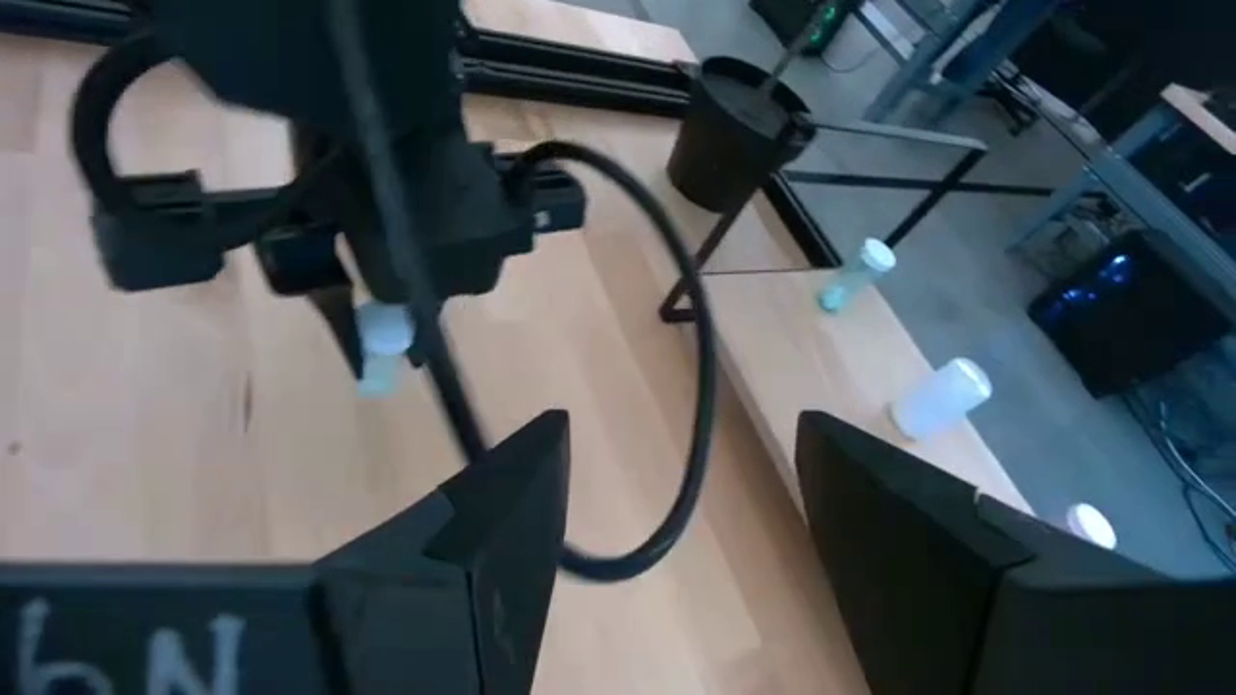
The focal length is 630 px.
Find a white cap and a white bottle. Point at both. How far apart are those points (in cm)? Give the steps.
White cap: pixel (1092, 522), depth ≈ 36.7 cm
White bottle: pixel (873, 261), depth ≈ 45.0 cm
Gap across the image ≈ 19.1 cm
Depth gap = 45.0 − 36.7 = 8.3 cm
Total distance = √(gap across the image² + depth gap²) = √(19.1² + 8.3²) = 20.8 cm
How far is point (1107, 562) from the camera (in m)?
0.060
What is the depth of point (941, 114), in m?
3.484
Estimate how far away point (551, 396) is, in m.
0.398
